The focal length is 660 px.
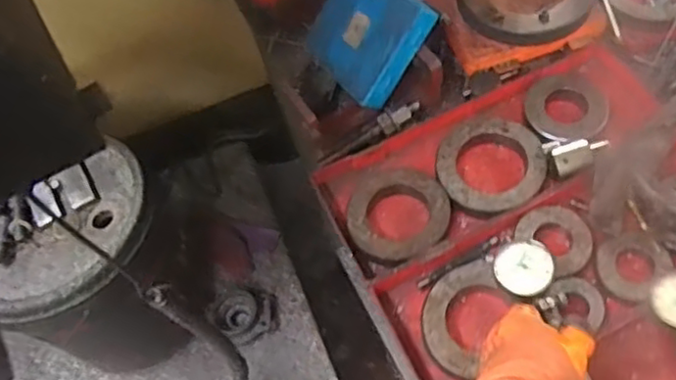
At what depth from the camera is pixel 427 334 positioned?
62.8 centimetres

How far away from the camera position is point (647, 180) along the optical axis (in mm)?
662

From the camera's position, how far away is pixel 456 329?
654 millimetres

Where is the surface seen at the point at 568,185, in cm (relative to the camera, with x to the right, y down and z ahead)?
(25.1, -0.4, 69.4)

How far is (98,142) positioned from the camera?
1.918 feet

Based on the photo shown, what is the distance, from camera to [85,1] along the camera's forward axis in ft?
2.909

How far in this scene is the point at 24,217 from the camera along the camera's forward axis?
42.38 inches

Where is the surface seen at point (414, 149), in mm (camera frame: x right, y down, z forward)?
(91, -48, 768)

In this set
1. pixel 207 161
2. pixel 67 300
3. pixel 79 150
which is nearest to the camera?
pixel 79 150

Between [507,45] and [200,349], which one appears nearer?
[507,45]

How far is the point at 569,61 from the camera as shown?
786 millimetres

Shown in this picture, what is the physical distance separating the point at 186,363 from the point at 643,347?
2.983 ft

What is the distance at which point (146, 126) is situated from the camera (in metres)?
1.353

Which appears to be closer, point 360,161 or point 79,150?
point 79,150

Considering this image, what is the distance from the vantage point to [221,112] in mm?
1458

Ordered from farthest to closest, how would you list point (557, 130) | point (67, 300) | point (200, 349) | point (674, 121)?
point (200, 349)
point (67, 300)
point (557, 130)
point (674, 121)

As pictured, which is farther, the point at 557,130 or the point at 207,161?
the point at 207,161

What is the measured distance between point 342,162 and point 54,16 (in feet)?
1.307

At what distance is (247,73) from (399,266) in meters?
0.848

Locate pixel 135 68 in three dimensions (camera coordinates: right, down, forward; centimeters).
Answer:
(-32.3, -20.1, 114.0)

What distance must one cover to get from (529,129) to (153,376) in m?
0.894

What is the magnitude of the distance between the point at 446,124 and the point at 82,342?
0.750 meters

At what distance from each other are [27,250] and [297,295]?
1.522 ft
